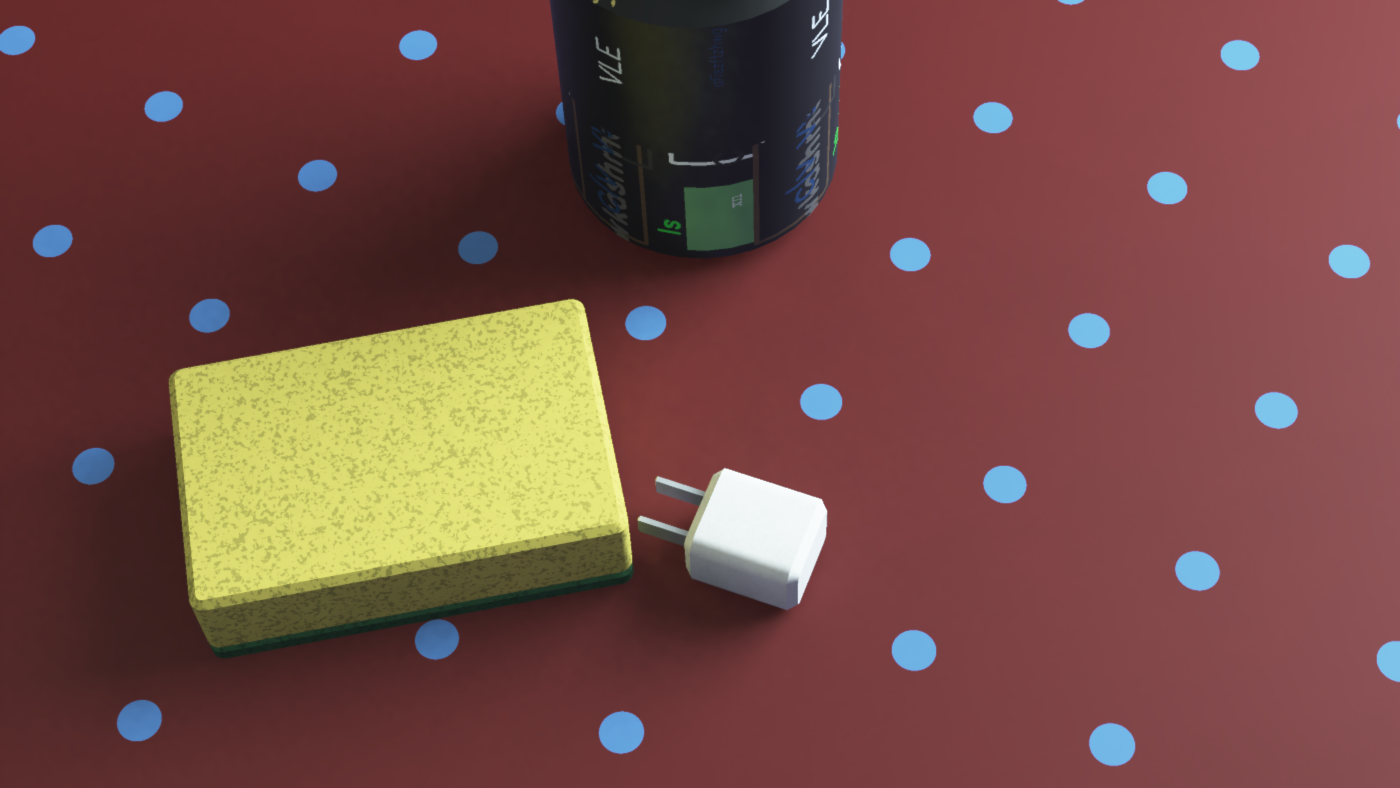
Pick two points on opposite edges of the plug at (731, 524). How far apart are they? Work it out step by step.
Physical size ≈ 3.0 cm
Edge pixels: (712, 584), (748, 476)
Size in the image = sqrt((748 - 712)^2 + (584 - 476)^2) = 114 px
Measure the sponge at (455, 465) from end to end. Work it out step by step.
Physical size ≈ 11.2 cm
Edge pixels: (182, 517), (610, 437)
Size in the image = sqrt((610 - 182)^2 + (517 - 437)^2) = 435 px
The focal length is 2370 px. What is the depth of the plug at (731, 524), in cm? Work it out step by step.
Depth = focal length * physical size / size in the image = 2370 * 3.0 / 114 = 62.4 cm
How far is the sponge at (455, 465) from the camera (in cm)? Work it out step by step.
Depth = focal length * physical size / size in the image = 2370 * 11.2 / 435 = 61.0 cm
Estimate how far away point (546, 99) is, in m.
0.719
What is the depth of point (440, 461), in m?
0.618
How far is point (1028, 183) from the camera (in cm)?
69.8
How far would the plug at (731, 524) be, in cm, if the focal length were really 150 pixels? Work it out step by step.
Depth = focal length * physical size / size in the image = 150 * 3.0 / 114 = 3.9 cm
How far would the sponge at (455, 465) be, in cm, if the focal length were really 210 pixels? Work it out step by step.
Depth = focal length * physical size / size in the image = 210 * 11.2 / 435 = 5.4 cm
